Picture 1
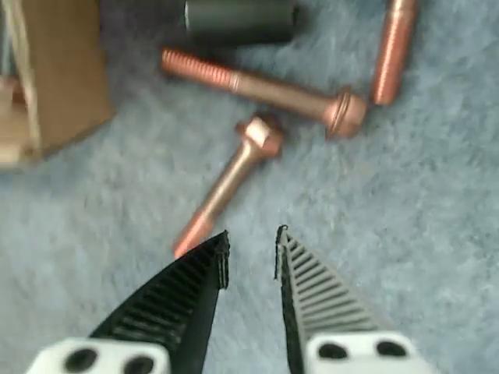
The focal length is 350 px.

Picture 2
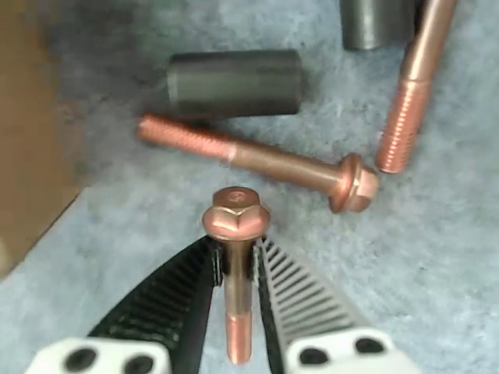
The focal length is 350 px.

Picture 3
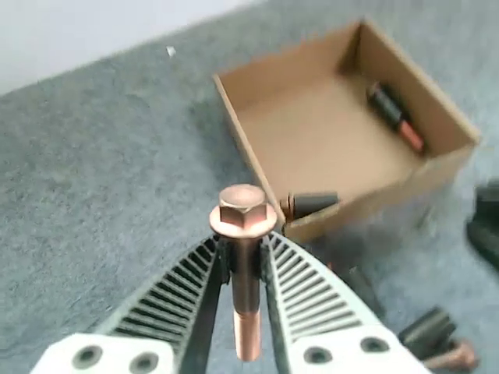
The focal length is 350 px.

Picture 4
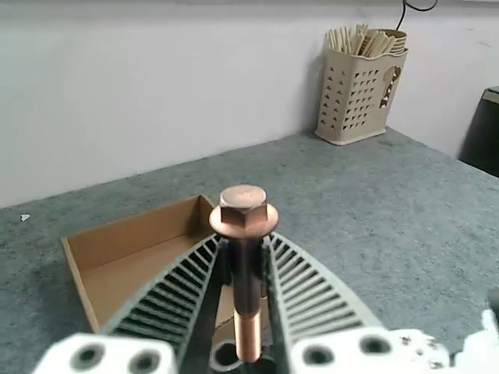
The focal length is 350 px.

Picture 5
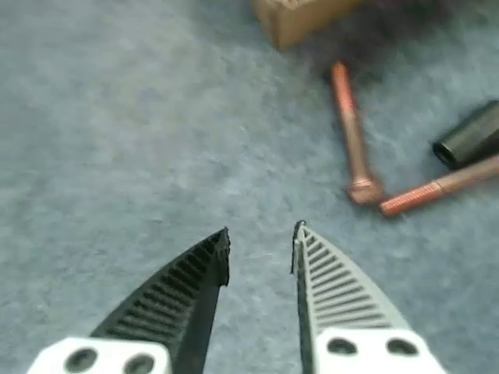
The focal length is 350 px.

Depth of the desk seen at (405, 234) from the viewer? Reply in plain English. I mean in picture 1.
The depth is 15 centimeters.
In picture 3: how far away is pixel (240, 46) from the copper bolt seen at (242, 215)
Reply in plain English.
About 34 centimeters.
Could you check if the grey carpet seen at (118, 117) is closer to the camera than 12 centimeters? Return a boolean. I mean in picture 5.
false
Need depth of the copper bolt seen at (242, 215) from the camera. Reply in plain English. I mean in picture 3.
Estimated at 11 centimeters.
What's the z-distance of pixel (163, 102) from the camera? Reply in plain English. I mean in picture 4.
About 49 centimeters from the camera.
